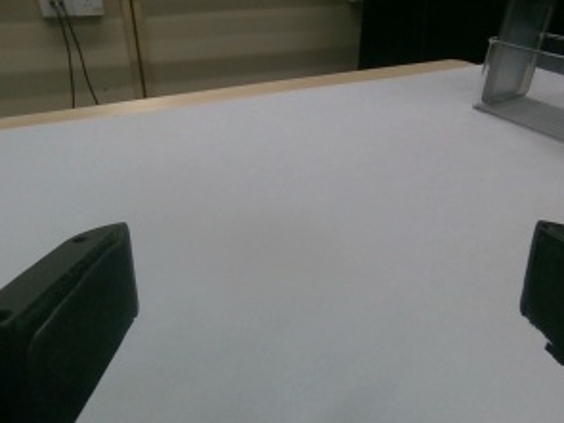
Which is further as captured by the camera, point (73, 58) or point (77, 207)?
point (73, 58)

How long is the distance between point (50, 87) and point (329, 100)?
119.6 cm

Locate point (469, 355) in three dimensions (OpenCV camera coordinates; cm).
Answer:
(8.7, 6.6, 18.9)

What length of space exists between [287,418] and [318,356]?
3.2 centimetres

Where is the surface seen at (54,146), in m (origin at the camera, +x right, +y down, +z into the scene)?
(-0.187, -0.053, 0.342)

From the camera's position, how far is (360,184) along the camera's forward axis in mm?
315

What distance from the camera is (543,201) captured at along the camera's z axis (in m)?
0.303

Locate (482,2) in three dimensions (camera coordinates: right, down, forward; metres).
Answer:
(0.613, -0.636, 1.252)

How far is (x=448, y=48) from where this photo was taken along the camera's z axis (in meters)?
1.417

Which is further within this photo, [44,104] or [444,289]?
[44,104]

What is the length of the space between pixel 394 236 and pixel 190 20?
1.426 m

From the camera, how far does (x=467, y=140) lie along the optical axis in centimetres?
38.8

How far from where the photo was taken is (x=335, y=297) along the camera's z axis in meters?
0.217

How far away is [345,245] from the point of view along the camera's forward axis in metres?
0.254

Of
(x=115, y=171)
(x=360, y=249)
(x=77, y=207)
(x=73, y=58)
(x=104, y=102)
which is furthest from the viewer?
(x=104, y=102)

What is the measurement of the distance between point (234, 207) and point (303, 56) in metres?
1.617

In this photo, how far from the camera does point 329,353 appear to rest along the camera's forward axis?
0.619 feet

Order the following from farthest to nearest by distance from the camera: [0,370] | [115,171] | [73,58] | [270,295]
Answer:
[73,58] > [115,171] > [270,295] > [0,370]

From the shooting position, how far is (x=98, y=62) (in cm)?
135.9

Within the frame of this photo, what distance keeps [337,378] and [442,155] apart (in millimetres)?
249

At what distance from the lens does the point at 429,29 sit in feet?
4.845

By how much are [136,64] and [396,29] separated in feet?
2.987

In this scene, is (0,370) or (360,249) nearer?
(0,370)
